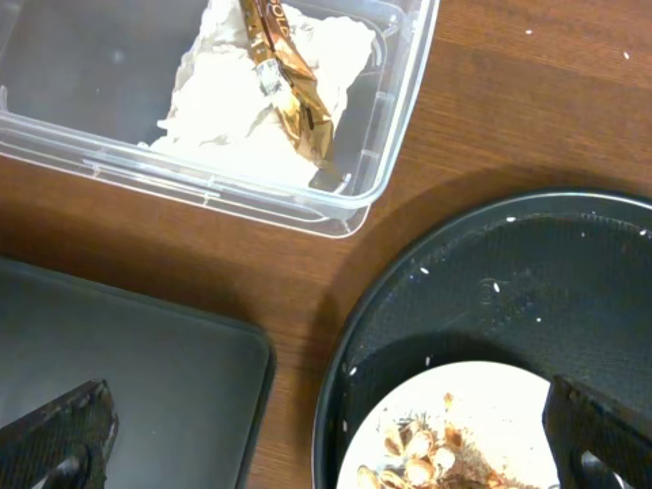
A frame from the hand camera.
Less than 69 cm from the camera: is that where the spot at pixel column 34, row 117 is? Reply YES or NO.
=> YES.
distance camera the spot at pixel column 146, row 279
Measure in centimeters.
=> It's 32.0 cm away.
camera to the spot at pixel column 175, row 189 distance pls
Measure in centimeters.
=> Depth: 32.8 cm.
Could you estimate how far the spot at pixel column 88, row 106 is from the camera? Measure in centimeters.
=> Estimated at 33.4 cm.
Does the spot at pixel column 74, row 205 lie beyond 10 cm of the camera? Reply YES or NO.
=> YES.
